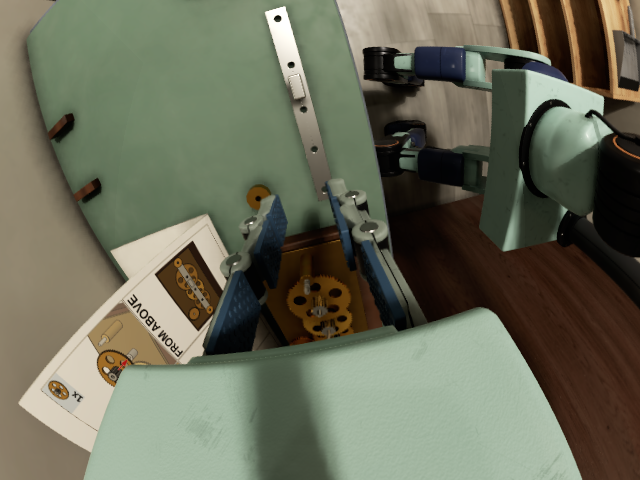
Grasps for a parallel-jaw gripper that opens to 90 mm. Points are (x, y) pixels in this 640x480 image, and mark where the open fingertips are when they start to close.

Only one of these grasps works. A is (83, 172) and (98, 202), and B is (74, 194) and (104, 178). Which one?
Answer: A

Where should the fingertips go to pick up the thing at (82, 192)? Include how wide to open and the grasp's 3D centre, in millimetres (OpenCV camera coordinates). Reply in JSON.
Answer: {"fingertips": [[84, 177], [94, 199]], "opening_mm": 34, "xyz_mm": [-314, -70, 253]}

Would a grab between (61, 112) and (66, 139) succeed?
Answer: Yes

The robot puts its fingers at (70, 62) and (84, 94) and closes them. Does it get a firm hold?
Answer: No

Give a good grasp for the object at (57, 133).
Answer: [[59, 115], [67, 136]]

